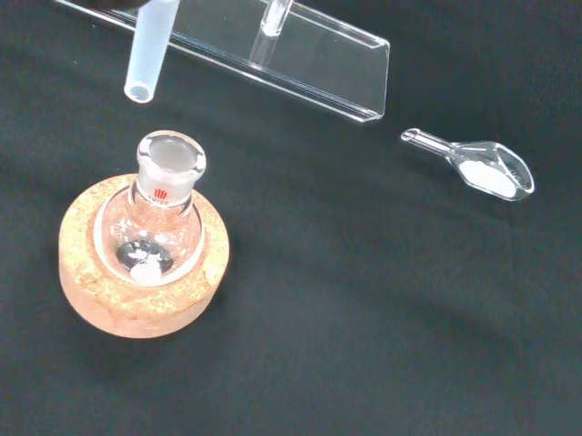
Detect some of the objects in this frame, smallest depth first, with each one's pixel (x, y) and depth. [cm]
glass round-bottom flask: [150, 233], 24.6 cm
glass weighing funnel: [489, 167], 41.5 cm
clear acrylic stand: [287, 46], 42.6 cm

